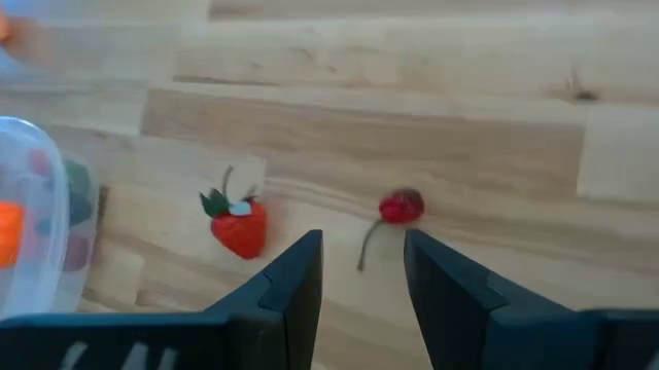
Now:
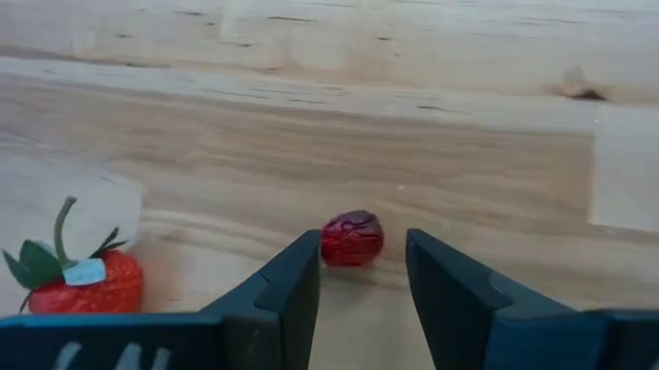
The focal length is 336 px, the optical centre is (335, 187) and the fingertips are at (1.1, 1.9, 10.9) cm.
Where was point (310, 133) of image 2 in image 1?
[374, 127]
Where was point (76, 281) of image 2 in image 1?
[236, 213]
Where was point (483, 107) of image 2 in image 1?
[499, 107]
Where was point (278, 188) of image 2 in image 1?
[354, 165]
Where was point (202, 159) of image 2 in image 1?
[305, 146]
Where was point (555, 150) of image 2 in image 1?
[553, 139]
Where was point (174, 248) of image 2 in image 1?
[285, 202]
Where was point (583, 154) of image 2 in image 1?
[575, 142]
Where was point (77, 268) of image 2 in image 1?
[235, 207]
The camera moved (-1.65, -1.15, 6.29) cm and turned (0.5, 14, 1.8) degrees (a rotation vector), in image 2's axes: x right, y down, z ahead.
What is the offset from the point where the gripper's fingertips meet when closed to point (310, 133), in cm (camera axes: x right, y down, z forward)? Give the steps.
Match in image 1: (374, 127)
Lens distortion: small
Without the rotation = (374, 127) rotated by (-0.5, -14, -1.8) degrees = (290, 130)
Parallax in x = 290 − 310 = -20 px
Pixels from centre = 290 − 335 = -45 px
Depth = (focal length × move right − pixels from centre × move ahead) / parallax = (336 × (-1.65) − (-45) × 6.29) / (-20) = (-554.4 − (-283.05)) / (-20) = -271.35 / (-20) = 13.6 cm
Right of the camera = (x − centre x) × depth / focal length = (310 − 335) × 13.6 / 336 = -1.0 cm
Down from the camera = (y − centre y) × depth / focal length = (133 − 187) × 13.6 / 336 = -2.2 cm
Offset = (right, down, depth) − fingertips = (-1.0, -2.2, 13.6) − (1.1, 1.9, 10.9) = (-2.1, -4.1, 2.7) cm
Is that point where the fingertips would close? no
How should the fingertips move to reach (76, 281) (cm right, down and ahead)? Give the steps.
Match in image 1: (236, 213)
Lens distortion: small
Without the rotation = (236, 213) rotated by (-0.5, -14, -1.8) degrees = (139, 224)
Parallax in x = 139 − 76 = 63 px
Pixels from centre = 139 − 335 = -196 px
Depth = (focal length × move right − pixels from centre × move ahead) / parallax = (336 × (-1.65) − (-196) × 6.29) / 63 = (-554.4 − (-1232.84)) / 63 = 678.44 / 63 = 10.8 cm
Right of the camera ≈ -8.5 cm
Down from the camera ≈ 3.0 cm
Offset = (right, down, depth) − fingertips = (-8.5, 3.0, 10.8) − (1.1, 1.9, 10.9) = (-9.6, 1.1, -0.1) cm
Is that point where the fingertips would close? no
